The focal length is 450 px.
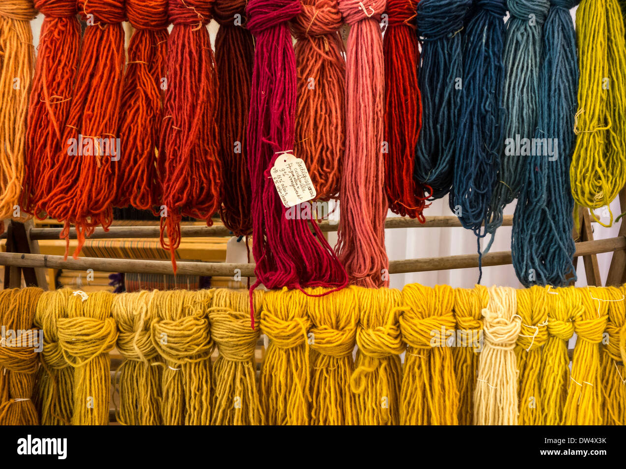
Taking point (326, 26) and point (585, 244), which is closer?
point (326, 26)

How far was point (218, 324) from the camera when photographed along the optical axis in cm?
88

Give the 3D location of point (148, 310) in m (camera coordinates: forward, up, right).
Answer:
(0.89, -0.15, -0.33)

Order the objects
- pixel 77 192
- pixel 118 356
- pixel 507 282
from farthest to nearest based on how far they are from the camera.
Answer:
pixel 118 356
pixel 507 282
pixel 77 192

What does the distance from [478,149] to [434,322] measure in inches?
13.7

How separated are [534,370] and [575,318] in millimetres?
131

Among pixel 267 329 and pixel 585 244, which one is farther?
pixel 585 244

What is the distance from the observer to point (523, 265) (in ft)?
3.14

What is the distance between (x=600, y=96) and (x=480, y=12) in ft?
0.93

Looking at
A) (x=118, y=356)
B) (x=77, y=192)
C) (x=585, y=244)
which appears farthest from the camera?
(x=118, y=356)

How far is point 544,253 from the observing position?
3.13ft

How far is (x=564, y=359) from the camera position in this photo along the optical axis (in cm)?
92

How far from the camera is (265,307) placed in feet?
2.87

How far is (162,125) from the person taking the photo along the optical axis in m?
0.88

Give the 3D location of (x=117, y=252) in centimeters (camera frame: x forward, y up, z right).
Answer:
(190, -8, -83)

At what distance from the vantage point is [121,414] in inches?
36.5

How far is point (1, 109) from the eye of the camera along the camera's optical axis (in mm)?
869

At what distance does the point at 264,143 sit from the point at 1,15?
1.90 feet

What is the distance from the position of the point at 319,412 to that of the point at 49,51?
2.91 feet

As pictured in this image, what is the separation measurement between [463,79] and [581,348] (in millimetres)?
595

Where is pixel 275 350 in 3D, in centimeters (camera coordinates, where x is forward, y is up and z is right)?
(91, -23, -8)

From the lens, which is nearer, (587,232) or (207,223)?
(207,223)

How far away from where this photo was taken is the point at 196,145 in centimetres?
87
